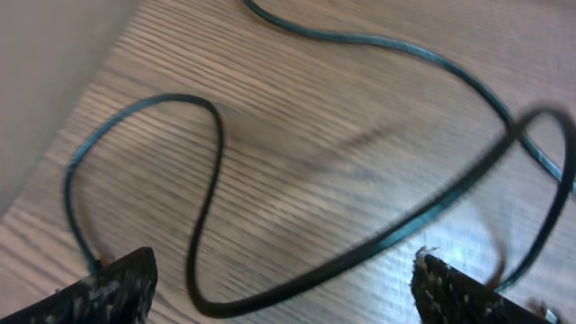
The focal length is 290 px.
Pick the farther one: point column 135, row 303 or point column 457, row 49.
Point column 457, row 49.
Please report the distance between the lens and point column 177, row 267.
7.4 in.
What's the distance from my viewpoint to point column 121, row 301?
3.0 in.
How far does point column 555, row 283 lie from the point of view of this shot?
6.6 in.
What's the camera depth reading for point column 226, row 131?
8.0 in.
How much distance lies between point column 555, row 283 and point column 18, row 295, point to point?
13.2 in.
